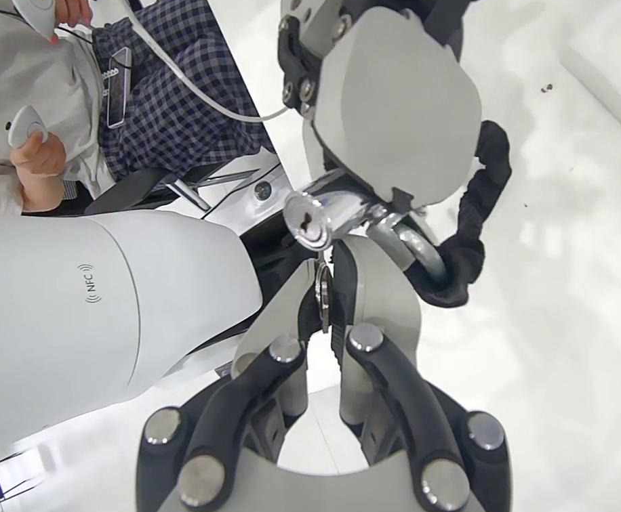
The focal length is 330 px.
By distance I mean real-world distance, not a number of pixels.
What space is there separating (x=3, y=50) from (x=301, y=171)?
601 millimetres

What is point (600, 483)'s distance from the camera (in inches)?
10.99

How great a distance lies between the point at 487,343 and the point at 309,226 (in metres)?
0.31

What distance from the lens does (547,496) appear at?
310mm

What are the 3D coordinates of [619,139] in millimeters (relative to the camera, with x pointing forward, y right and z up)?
(243, 263, 100)

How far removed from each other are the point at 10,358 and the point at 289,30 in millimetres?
314

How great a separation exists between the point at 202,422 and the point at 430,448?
0.05 meters

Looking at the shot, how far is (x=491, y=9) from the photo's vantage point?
0.28m

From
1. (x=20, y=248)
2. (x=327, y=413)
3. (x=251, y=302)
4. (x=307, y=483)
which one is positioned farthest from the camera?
(x=327, y=413)

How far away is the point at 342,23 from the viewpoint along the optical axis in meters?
0.09

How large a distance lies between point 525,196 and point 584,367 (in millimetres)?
176

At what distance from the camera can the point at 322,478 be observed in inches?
2.34

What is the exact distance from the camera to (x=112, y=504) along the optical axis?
97.57 inches

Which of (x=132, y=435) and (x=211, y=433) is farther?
(x=132, y=435)

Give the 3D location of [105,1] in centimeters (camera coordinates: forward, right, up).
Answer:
(163.0, -105.3, 130.0)

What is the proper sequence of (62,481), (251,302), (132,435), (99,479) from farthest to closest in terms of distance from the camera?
(62,481) → (99,479) → (132,435) → (251,302)

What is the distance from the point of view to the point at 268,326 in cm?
9.7

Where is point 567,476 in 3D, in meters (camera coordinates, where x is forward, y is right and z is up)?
(0.297, 0.266, -0.231)

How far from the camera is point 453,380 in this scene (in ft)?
1.16

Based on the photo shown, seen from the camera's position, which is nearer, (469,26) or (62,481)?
(469,26)

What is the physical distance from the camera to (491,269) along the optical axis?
31.8cm

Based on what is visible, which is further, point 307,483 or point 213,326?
point 213,326

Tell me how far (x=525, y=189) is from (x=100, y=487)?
137.79 inches
